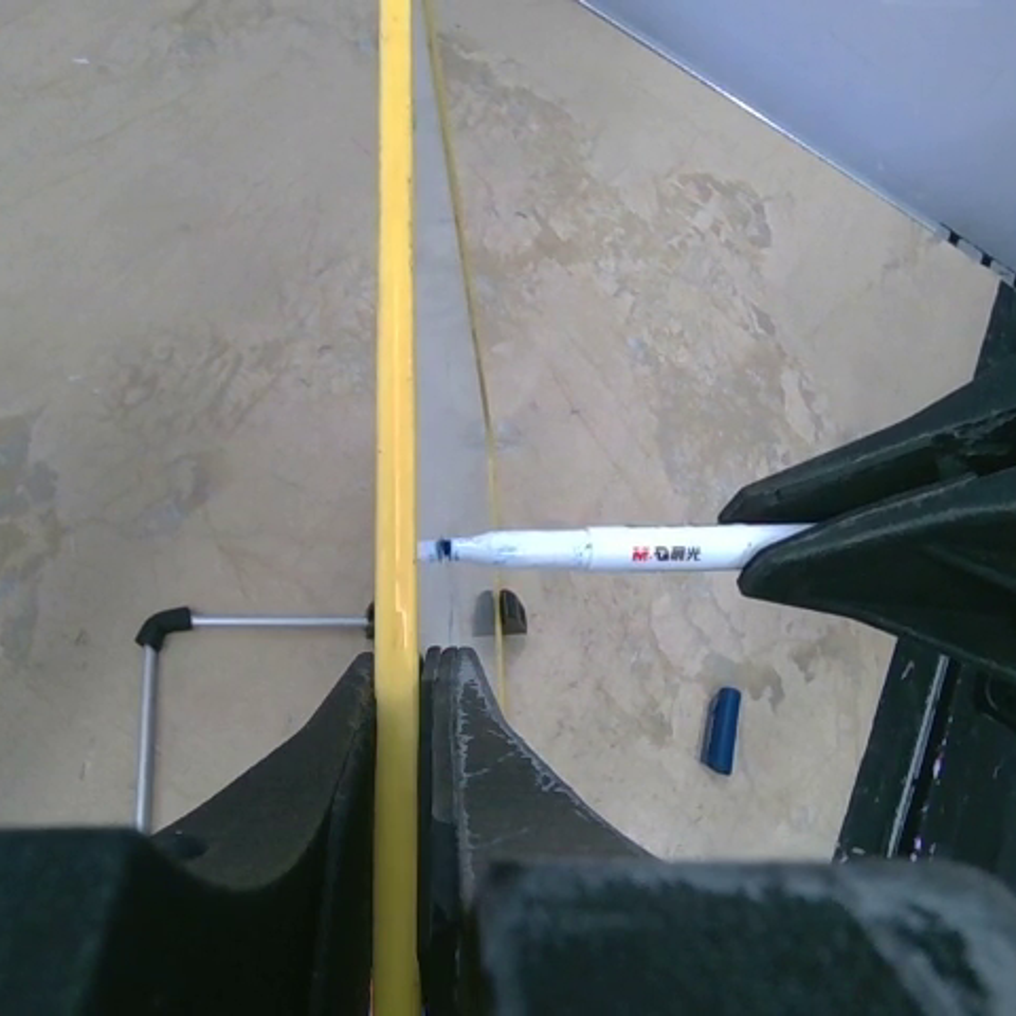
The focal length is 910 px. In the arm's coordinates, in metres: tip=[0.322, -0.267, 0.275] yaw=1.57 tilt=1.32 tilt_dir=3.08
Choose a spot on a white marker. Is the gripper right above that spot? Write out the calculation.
White marker: pixel (608, 549)
Where the gripper would land: (420, 665)
Gap right in the picture ≈ 0.045 m
Gap up in the picture ≈ 0.037 m
Picture right, in the arm's axes = (cos(yaw), sin(yaw)) = (cos(1.57), sin(1.57)) = (0.001, 1.000)
Picture up, in the arm's axes = (-sin(yaw), cos(yaw)) = (-1.000, 0.001)
Move = gap right × picture right + gap up × picture up = 0.045 × (0.001, 1.000) + 0.037 × (-1.000, 0.001) = (-0.037, 0.045) m
New position = tip + move = (0.322, -0.267) + (-0.037, 0.045) = (0.285, -0.222) m
Distance to move = √((-0.037)² + 0.045²) = 0.058 m
Lined up (within 0.02 m)? 0.058 ≥ 0.02, so no
